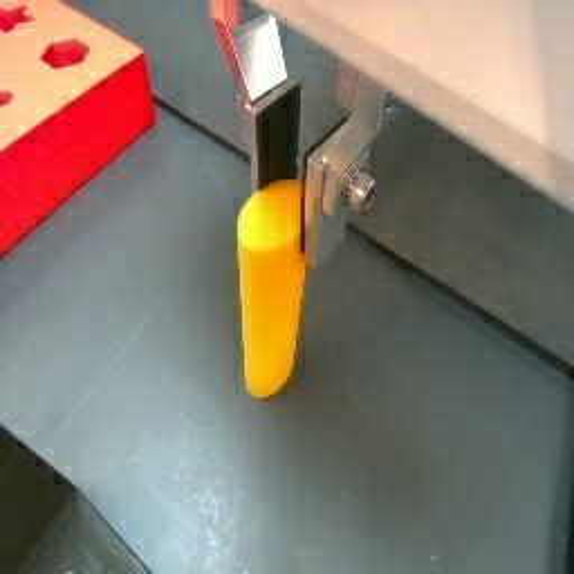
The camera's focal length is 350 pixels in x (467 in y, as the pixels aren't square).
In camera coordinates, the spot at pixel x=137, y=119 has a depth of 30.1 cm.
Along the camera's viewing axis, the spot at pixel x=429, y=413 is 20.9 cm out.
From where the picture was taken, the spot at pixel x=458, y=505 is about 18.6 cm away.
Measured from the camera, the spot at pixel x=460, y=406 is 21.1 cm away.
